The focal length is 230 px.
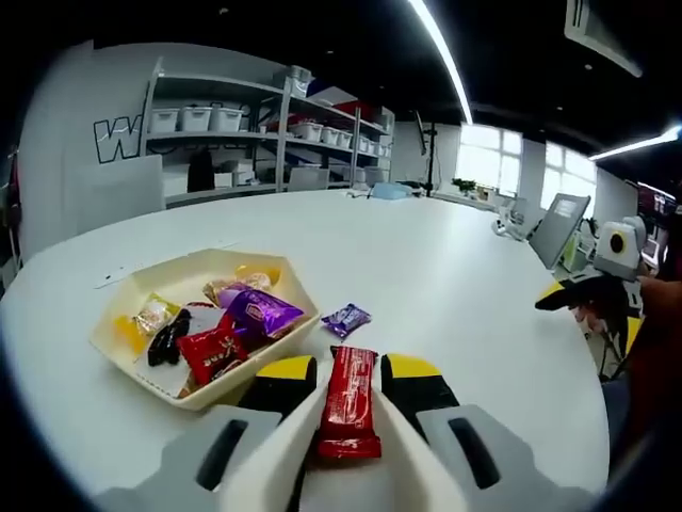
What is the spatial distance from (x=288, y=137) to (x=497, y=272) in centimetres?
250.1

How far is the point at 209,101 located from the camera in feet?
5.58

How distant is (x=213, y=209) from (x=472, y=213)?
122.0 cm

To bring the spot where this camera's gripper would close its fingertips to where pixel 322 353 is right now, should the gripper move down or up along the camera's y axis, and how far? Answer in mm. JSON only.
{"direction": "down", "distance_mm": 23}

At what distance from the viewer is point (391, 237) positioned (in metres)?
0.48

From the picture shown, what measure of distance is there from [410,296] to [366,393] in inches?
6.38

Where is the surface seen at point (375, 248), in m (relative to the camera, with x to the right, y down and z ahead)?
(0.053, -0.017, 0.401)

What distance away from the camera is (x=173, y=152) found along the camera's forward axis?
1569 mm

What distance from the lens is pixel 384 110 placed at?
409.9cm

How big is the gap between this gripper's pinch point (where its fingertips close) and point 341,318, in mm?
64

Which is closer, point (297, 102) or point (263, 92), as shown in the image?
point (263, 92)

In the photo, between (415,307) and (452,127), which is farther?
(452,127)

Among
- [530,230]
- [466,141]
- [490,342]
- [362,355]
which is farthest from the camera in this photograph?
[466,141]

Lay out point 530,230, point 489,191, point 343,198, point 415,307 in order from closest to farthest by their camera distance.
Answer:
point 415,307 < point 343,198 < point 489,191 < point 530,230

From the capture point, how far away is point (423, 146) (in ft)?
5.45

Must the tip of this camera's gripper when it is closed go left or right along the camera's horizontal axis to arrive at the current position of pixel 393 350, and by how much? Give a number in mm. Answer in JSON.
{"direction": "right", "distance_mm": 41}

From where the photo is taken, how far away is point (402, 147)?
4.80m

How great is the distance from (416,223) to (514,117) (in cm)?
508.3

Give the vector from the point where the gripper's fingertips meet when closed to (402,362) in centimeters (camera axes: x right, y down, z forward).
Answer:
(2.8, -0.3, -3.2)

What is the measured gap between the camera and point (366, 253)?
0.38m

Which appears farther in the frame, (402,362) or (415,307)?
(415,307)

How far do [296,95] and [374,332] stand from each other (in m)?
2.73

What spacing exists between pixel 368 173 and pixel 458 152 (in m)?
3.01

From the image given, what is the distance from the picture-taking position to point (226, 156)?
7.128 ft

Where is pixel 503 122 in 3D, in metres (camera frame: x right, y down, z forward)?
(3.609, -3.095, 3.509)

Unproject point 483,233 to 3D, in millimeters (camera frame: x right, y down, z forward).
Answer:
(452, -80, 642)

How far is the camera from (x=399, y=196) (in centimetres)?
124.3
